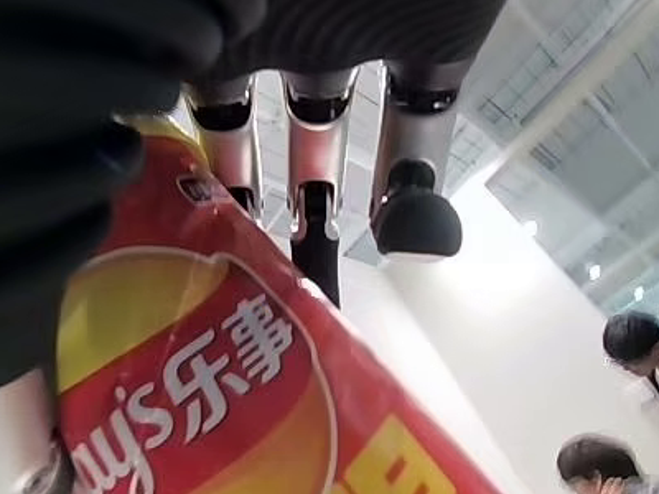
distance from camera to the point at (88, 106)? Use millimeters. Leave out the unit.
57
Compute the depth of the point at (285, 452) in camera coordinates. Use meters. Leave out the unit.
0.085
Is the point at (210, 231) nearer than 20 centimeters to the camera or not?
Yes
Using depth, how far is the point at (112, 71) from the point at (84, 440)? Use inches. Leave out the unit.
2.4
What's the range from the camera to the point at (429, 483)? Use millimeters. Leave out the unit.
90
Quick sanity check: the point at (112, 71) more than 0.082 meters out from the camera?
No
